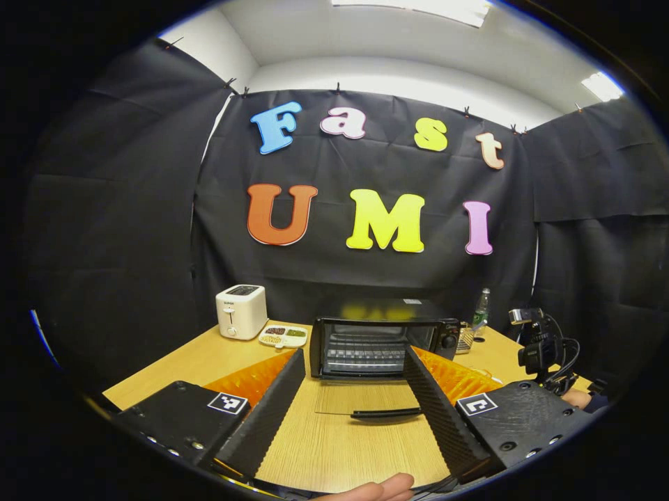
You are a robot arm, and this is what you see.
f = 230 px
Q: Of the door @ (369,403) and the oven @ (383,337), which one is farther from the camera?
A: Ranking the oven @ (383,337) and the door @ (369,403) by depth, the farther comes out as the oven.
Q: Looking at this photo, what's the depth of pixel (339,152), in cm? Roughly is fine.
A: Looking through the camera, pixel (339,152) is about 92 cm away.
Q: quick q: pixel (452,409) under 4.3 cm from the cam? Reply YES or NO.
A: NO
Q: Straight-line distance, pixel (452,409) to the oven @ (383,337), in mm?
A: The direct distance between pixel (452,409) and the oven @ (383,337) works out to 607 mm.
